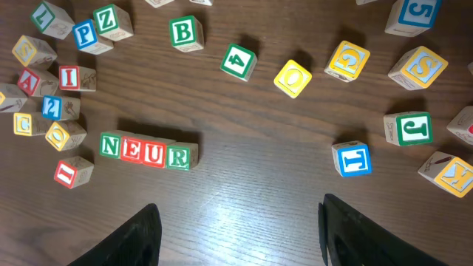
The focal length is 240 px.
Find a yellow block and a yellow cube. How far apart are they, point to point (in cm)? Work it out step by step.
Yellow block: at (454, 178), depth ~ 22.8 cm
Yellow cube: at (293, 78), depth ~ 24.9 cm
Difference across the image ~ 18.0 cm
Depth difference = 24.9 - 22.8 = 2.1 cm
Straight-line distance = sqrt(difference across the image**2 + depth difference**2) = sqrt(18.0**2 + 2.1**2) = 18.1 cm
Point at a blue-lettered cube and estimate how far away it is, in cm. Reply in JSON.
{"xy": [350, 152], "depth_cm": 24.5}
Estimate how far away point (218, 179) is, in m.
0.308
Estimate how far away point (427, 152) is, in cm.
25.7
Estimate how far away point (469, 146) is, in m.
0.248
